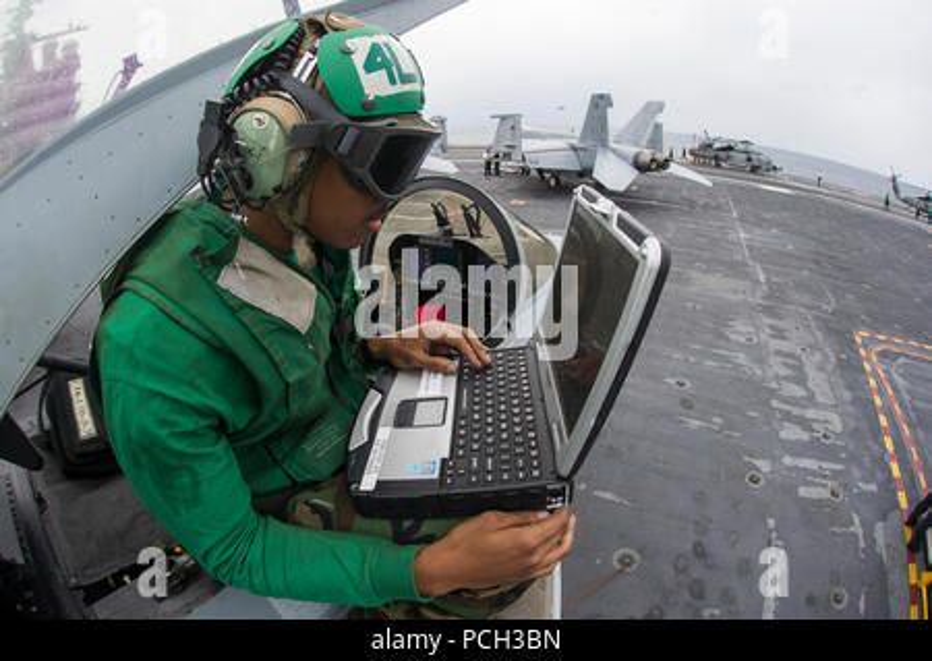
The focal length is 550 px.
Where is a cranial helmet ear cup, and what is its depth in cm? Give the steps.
Pixel: (268, 146)
Edges: (266, 98), (270, 197)
Span in the image = sqrt((270 - 266)**2 + (197 - 98)**2) = 99 px
True span ~ 11.1 cm
Depth = focal length * true span / span in the image = 550 * 11.1 / 99 = 61.7 cm
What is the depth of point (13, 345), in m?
0.681
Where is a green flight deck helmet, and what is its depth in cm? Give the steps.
Pixel: (315, 119)
Edges: (199, 175), (419, 69)
Span in the image = sqrt((419 - 199)**2 + (175 - 69)**2) = 244 px
True span ~ 27.8 cm
Depth = focal length * true span / span in the image = 550 * 27.8 / 244 = 62.7 cm
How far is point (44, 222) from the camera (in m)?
0.687
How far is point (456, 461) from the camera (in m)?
0.793
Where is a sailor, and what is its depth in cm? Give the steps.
Pixel: (290, 345)
Edges: (257, 42), (324, 601)
Span in the image = sqrt((324 - 257)**2 + (601 - 42)**2) = 563 px
True span ~ 68.1 cm
Depth = focal length * true span / span in the image = 550 * 68.1 / 563 = 66.5 cm
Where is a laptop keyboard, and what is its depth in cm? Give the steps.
Pixel: (496, 423)
Edges: (485, 485), (508, 351)
Span in the image = sqrt((508 - 485)**2 + (485 - 351)**2) = 136 px
True span ~ 21.2 cm
Depth = focal length * true span / span in the image = 550 * 21.2 / 136 = 85.7 cm
